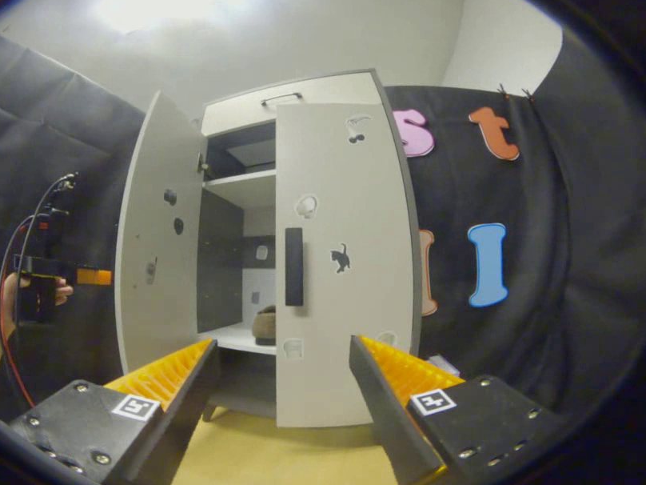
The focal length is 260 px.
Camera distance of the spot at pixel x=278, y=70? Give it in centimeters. about 140.9 cm
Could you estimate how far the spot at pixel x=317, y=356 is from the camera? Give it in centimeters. about 39.7 cm
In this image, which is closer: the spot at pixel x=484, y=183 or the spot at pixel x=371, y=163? the spot at pixel x=371, y=163
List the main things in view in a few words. Cabinet, stickers, letter shapes, black fabric, cables, hand, gripper fingers
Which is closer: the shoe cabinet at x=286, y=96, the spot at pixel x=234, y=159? the shoe cabinet at x=286, y=96
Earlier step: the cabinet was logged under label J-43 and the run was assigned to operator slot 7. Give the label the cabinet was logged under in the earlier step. The cabinet was logged under label J-43.
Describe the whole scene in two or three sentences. A light-coloured cabinet with a grey frame stands in front of the gripper, its left door swung open and its right door closed, with a brown object partly visible on a shelf inside. Black fabric hangs on both sides, with colourful letter shapes on the right and a hand near some cables on the left. Two gripper fingers with yellow-orange ribbed pads reach in from the bottom of the view.
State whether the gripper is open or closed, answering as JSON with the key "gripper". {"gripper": "open"}
